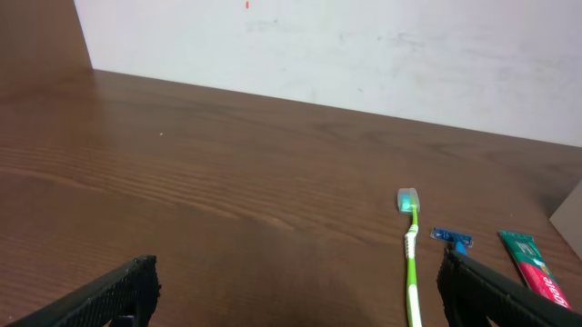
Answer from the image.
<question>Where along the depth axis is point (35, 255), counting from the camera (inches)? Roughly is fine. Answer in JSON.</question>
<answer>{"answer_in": 10}</answer>
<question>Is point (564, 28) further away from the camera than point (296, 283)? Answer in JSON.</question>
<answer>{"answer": true}</answer>
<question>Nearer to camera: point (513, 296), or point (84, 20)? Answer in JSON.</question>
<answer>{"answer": "point (513, 296)"}</answer>
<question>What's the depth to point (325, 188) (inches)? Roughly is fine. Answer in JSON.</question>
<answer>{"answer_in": 15}</answer>
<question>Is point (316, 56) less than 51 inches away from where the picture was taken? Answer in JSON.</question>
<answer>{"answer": true}</answer>
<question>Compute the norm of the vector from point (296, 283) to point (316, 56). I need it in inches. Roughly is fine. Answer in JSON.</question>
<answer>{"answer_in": 17}</answer>
